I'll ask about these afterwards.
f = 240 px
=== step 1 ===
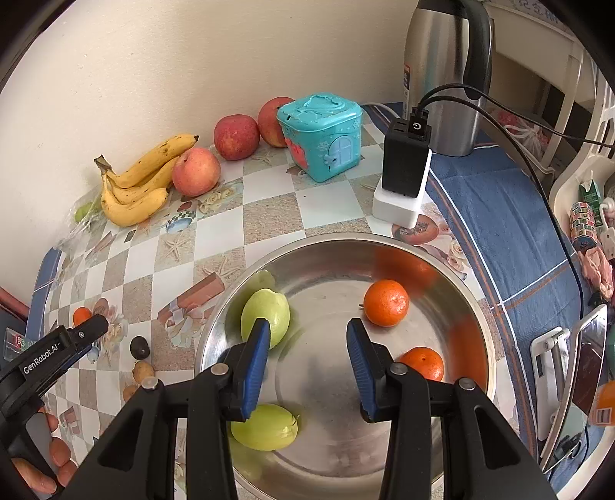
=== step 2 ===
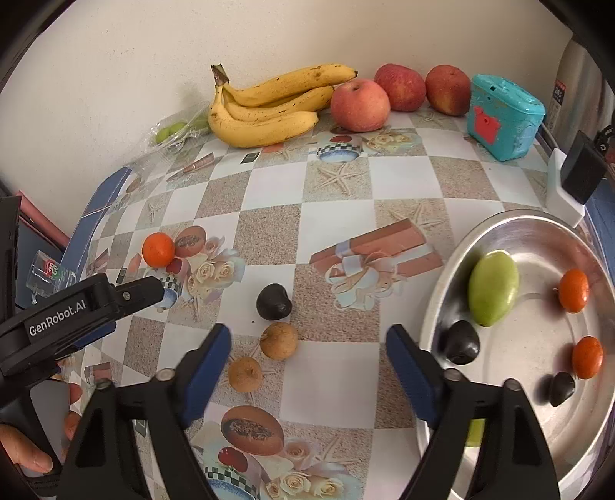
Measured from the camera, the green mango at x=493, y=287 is 4 in away.
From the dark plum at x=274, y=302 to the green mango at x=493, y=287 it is 6 in.
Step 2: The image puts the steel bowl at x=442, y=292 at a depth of 5 in.
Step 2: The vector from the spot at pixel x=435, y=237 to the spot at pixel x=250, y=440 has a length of 8 in.
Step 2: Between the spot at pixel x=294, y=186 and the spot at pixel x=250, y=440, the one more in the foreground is the spot at pixel x=250, y=440.
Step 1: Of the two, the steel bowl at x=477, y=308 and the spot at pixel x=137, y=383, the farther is the spot at pixel x=137, y=383.
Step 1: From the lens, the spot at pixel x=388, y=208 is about 8 in away.
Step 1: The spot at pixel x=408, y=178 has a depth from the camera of 7 in.
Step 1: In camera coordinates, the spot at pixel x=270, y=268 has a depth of 8 in.
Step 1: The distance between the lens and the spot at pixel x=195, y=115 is 13 in.
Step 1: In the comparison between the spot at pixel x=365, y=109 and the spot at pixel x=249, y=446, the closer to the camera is the spot at pixel x=249, y=446.
